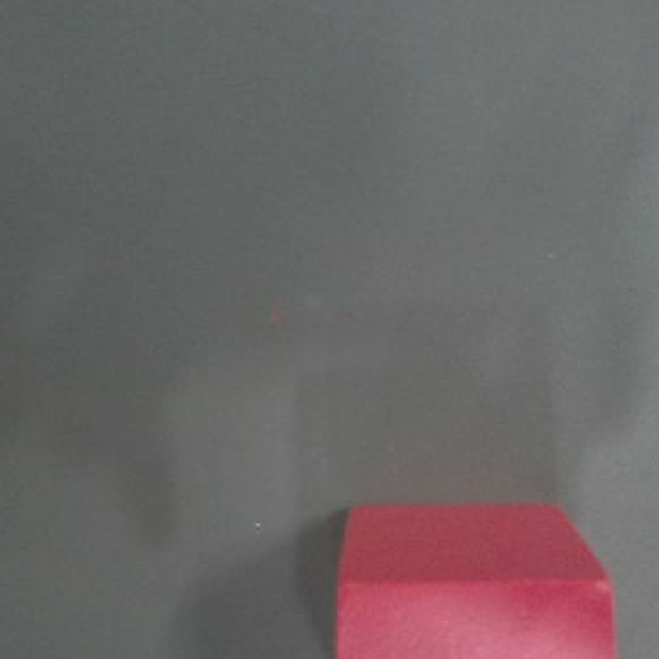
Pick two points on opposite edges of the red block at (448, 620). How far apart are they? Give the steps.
Real size: about 5.2 cm
Edge pixels: (337, 620), (613, 620)
Size in pixels = 613 - 337 = 276 px
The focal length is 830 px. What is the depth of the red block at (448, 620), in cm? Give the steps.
Depth = focal length * real size / size in pixels = 830 * 5.2 / 276 = 15.6 cm
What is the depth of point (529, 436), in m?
0.198
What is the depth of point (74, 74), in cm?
19.5
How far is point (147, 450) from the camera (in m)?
0.199
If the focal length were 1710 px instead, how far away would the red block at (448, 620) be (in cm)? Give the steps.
Depth = focal length * real size / size in pixels = 1710 * 5.2 / 276 = 32.2 cm
